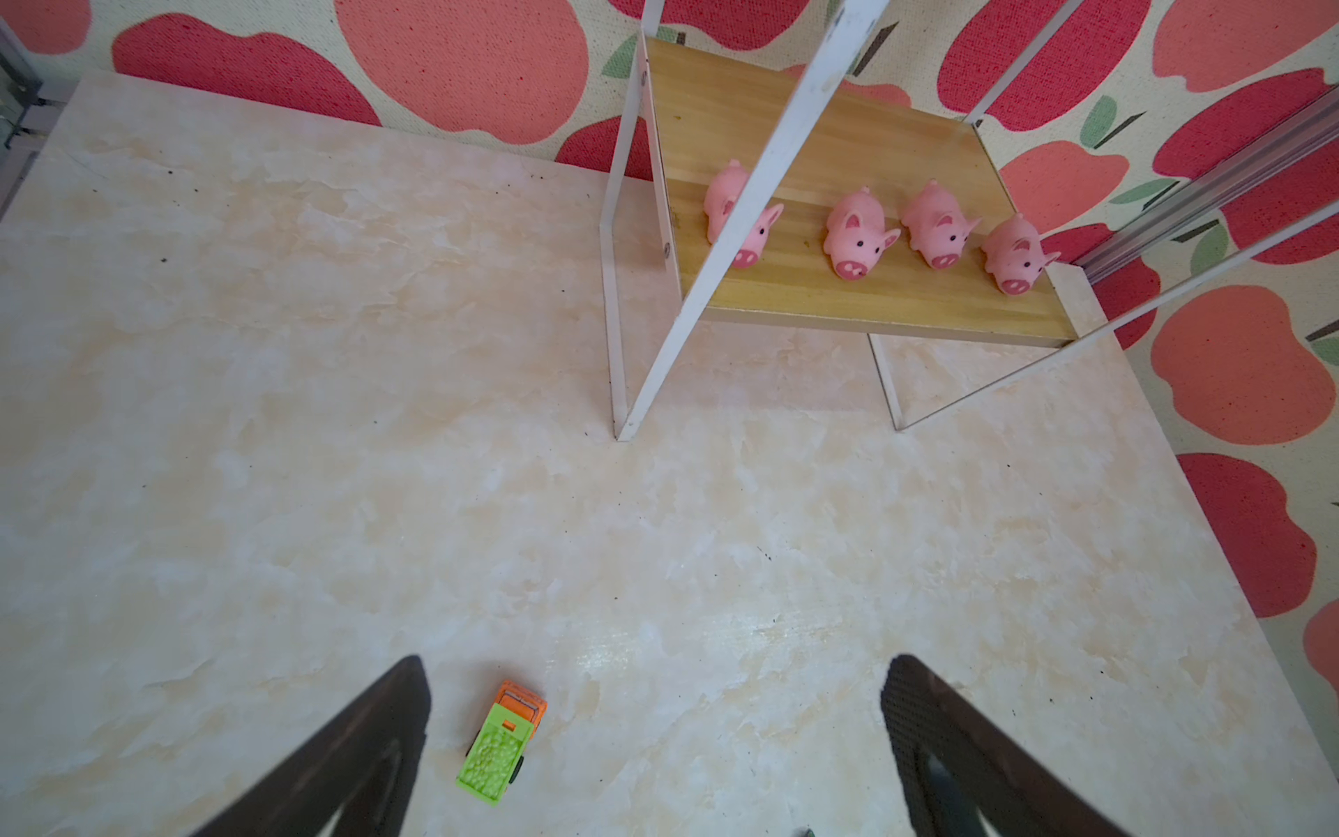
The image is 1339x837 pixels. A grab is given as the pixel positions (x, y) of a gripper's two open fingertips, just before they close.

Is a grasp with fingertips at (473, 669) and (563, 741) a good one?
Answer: Yes

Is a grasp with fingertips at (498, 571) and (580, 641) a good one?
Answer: No

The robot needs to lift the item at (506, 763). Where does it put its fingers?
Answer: [[465, 714], [538, 754]]

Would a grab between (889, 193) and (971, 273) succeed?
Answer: Yes

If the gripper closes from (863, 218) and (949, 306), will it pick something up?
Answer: No

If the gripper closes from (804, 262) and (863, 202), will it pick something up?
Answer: Yes

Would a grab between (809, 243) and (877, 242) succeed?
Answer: Yes

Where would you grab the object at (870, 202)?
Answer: [[832, 188], [858, 299]]

